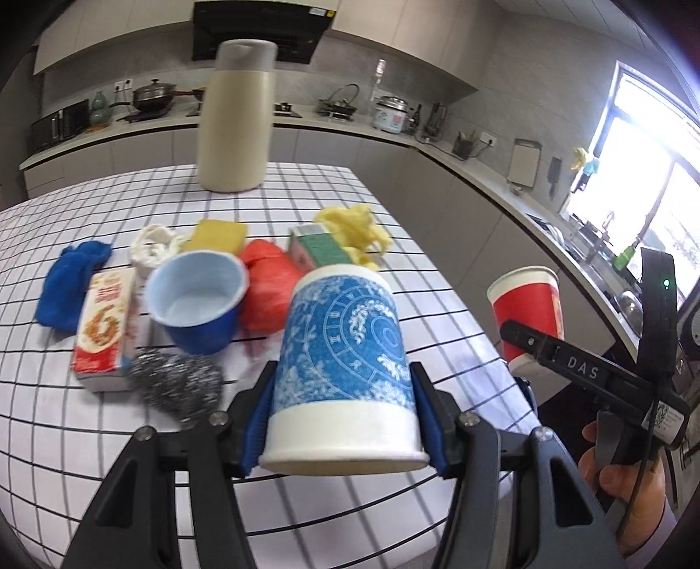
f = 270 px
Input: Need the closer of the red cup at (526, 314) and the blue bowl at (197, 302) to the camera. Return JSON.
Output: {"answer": "red cup"}
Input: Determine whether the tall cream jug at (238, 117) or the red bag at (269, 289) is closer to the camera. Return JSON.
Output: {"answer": "red bag"}
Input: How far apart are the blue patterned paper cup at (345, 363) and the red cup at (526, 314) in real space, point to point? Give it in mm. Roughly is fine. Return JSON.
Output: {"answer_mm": 163}
